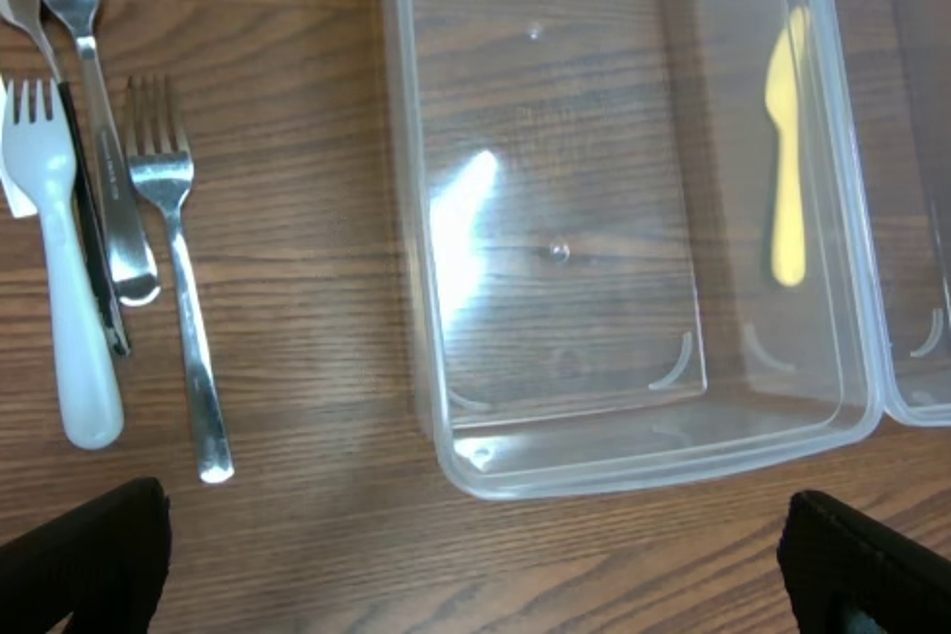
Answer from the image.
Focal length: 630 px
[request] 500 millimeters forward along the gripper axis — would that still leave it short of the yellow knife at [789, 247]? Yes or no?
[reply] no
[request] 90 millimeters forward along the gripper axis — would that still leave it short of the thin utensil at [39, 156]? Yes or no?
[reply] yes
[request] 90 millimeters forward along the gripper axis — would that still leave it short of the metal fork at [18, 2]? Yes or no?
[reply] yes
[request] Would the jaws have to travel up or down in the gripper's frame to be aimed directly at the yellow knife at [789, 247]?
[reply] down
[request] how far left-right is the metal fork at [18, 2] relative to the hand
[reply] 197 millimeters left
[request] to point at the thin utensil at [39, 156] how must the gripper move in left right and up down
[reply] 181 millimeters left, 7 millimeters up
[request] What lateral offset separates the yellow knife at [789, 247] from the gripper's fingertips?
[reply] 147 millimeters right
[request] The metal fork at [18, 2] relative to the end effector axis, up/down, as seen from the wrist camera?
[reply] 64 millimeters up
